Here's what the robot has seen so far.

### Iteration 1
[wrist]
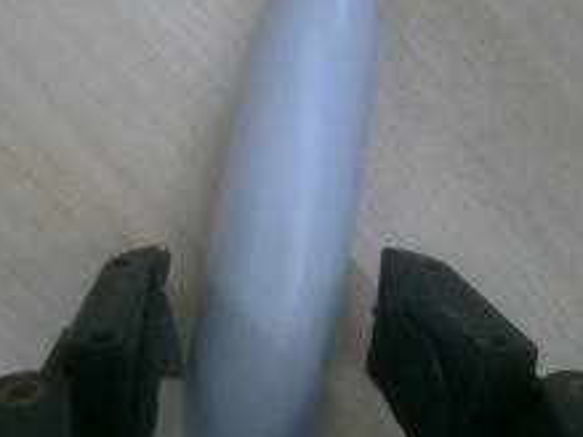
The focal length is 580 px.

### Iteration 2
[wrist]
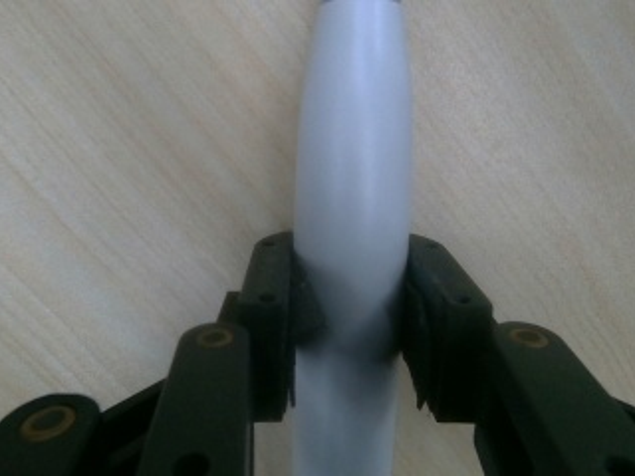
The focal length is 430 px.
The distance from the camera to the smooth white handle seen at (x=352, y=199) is 81 mm.
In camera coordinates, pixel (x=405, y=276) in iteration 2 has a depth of 90 mm.
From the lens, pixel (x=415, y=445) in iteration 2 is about 137 mm away.
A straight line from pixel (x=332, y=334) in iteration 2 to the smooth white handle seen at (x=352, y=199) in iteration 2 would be 27 mm long.
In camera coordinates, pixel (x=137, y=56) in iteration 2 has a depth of 101 mm.
